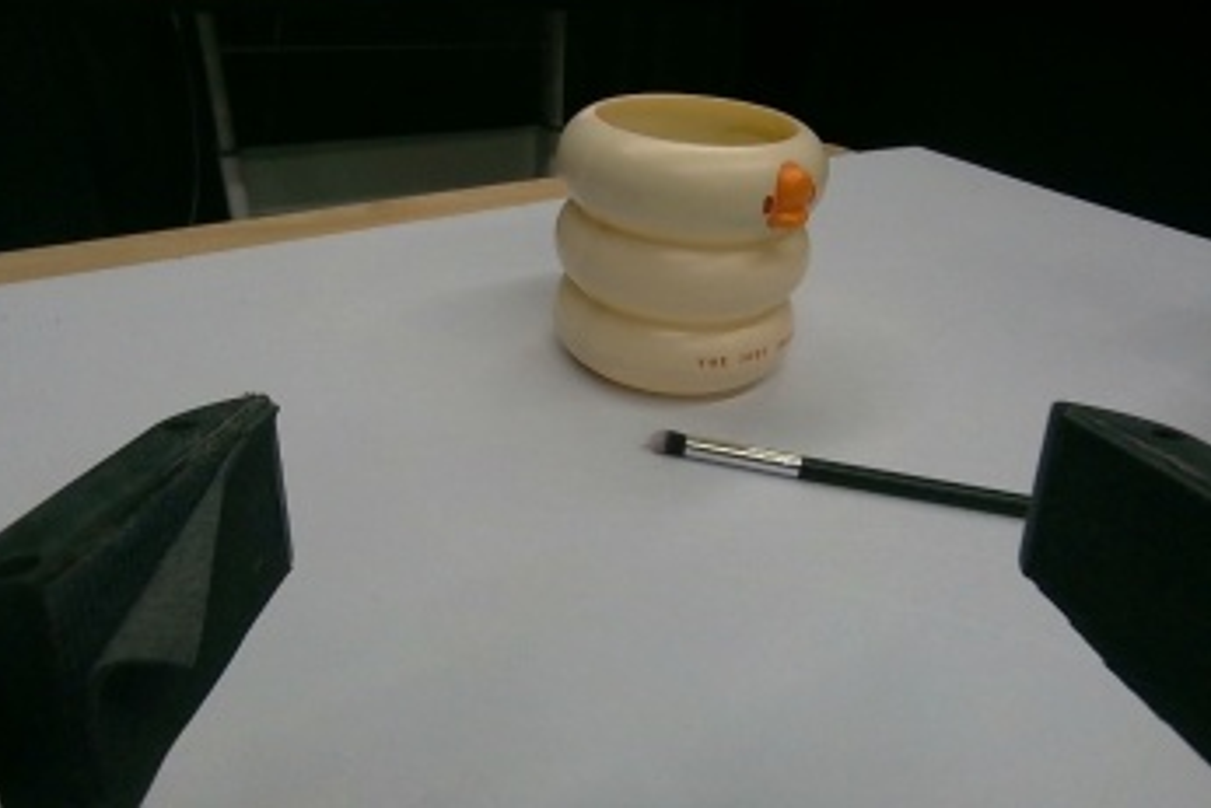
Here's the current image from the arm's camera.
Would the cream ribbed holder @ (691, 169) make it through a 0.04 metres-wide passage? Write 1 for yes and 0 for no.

0

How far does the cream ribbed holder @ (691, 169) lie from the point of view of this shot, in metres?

~0.255 metres

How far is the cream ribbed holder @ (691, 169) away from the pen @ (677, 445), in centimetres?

~9.6 centimetres

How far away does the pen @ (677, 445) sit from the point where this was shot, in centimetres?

~27.3 centimetres

